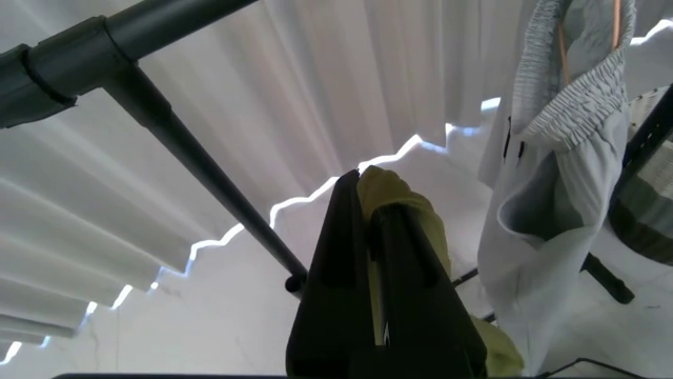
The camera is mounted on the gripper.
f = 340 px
* **estimated 3D distance, the point at (380, 66) to the point at (318, 134):** 0.32 m
* **real distance the point at (300, 25) to the point at (119, 348):** 1.39 m
* **direct distance the point at (278, 214)–the point at (175, 281):** 0.52 m
